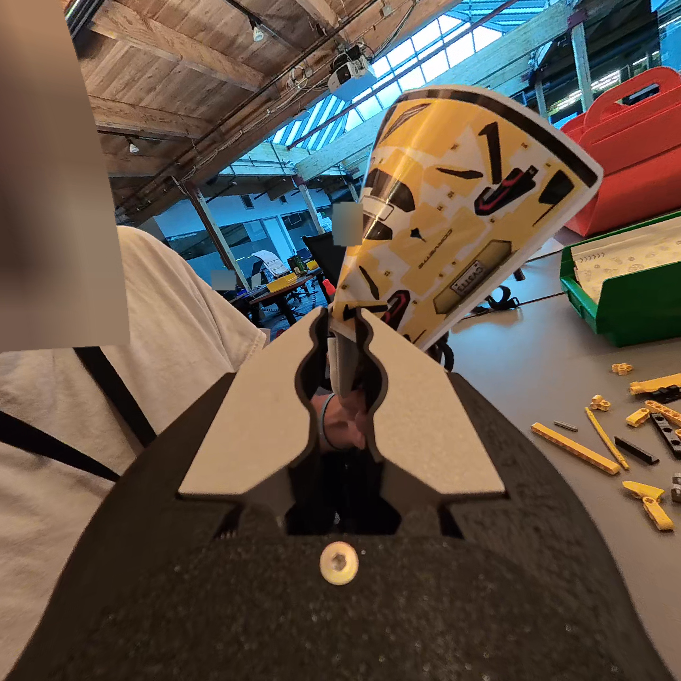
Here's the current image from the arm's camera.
Of point (573, 423) and point (645, 250), the more distant from the viewpoint is point (645, 250).
The camera sees point (117, 84) at a depth of 3.589 metres.
Measured from the camera, point (250, 123) is 5.022 metres away.
The camera depth at point (218, 0) is 3.218 metres.
The distance between the lens and point (679, 400) is 0.309 metres.
